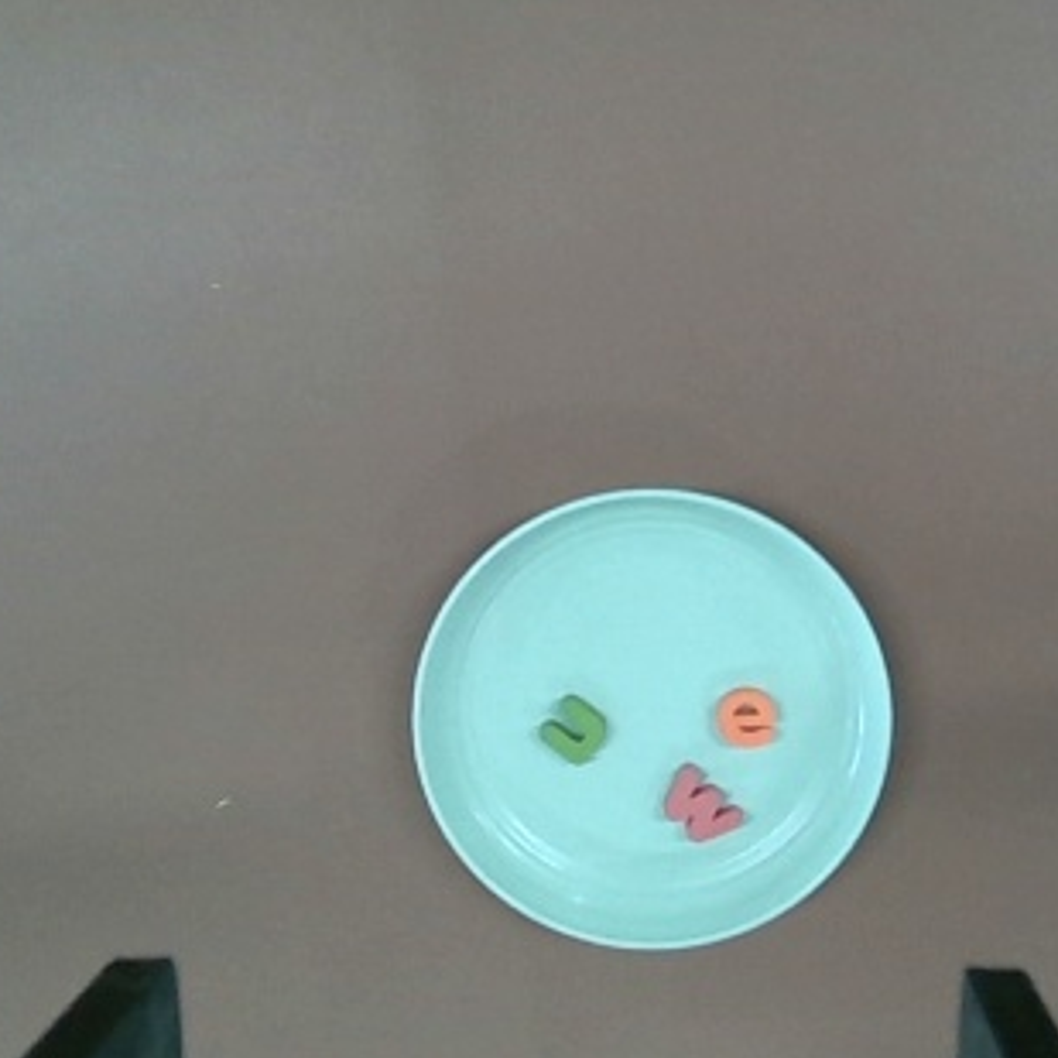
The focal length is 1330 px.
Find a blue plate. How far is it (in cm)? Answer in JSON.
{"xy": [648, 604], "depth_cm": 55.7}
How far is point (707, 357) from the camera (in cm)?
54.5
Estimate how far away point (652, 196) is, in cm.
53.5
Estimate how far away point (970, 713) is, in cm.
56.8
